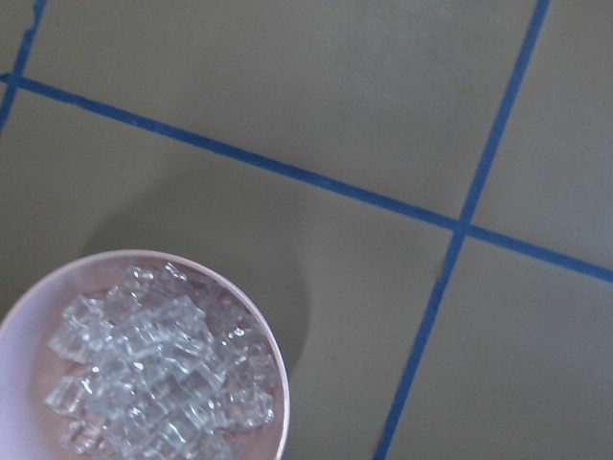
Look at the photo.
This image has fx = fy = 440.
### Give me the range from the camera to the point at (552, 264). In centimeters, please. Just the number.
36.6

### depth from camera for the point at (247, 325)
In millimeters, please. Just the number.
324

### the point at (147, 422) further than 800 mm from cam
No.

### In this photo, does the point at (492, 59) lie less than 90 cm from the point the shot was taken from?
Yes.

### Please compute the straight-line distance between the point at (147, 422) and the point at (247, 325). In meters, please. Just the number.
0.101

